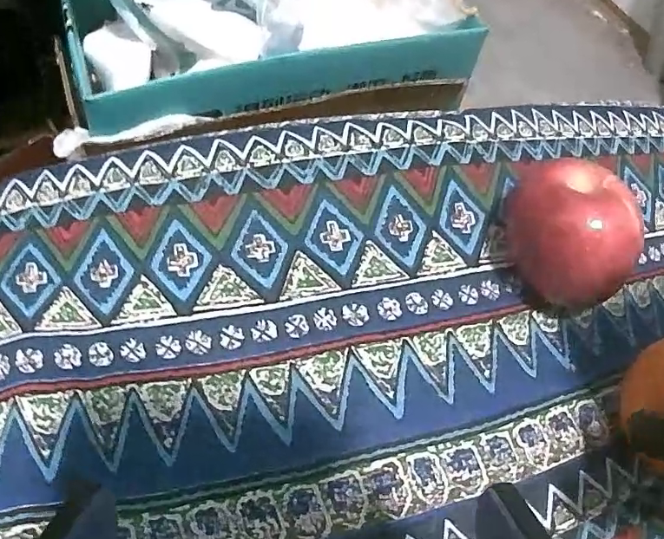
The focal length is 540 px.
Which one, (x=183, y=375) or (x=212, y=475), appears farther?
(x=183, y=375)

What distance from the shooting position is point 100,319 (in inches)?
8.43

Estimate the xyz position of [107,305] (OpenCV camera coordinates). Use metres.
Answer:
(-0.098, 0.014, 0.219)

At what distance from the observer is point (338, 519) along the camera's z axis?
0.618ft

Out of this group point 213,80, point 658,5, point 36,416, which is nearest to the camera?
point 36,416

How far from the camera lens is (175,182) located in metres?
0.25

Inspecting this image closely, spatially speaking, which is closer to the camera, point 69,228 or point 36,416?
point 36,416

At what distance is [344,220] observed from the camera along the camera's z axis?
0.27 meters

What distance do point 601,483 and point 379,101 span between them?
0.35 m

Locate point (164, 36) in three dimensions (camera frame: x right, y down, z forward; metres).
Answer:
(-0.137, -0.203, 0.409)

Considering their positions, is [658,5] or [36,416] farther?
[658,5]

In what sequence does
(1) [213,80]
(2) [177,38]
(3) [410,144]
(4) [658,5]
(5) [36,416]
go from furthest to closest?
1. (4) [658,5]
2. (2) [177,38]
3. (1) [213,80]
4. (3) [410,144]
5. (5) [36,416]

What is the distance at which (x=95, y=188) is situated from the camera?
0.24 meters

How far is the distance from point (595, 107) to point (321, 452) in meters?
0.30

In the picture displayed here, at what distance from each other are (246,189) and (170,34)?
0.24 metres

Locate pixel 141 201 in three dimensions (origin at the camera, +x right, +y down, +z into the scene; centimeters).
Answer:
(-9.1, -3.5, 24.5)

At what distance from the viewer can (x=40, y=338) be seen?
198 mm

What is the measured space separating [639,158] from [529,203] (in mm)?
165

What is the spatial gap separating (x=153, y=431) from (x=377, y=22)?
390mm

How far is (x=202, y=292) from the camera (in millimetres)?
234

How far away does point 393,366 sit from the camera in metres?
0.23

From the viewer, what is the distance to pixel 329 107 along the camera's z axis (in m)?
0.43

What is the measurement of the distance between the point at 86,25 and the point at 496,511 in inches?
20.93
